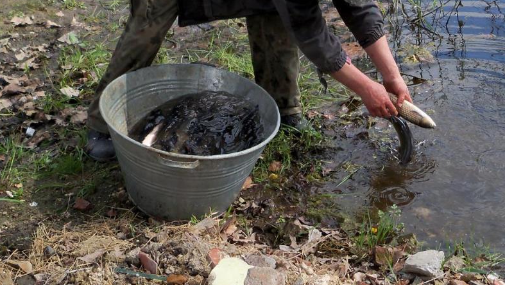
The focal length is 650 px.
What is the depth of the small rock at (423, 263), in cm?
335.2
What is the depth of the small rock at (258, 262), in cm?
319.3
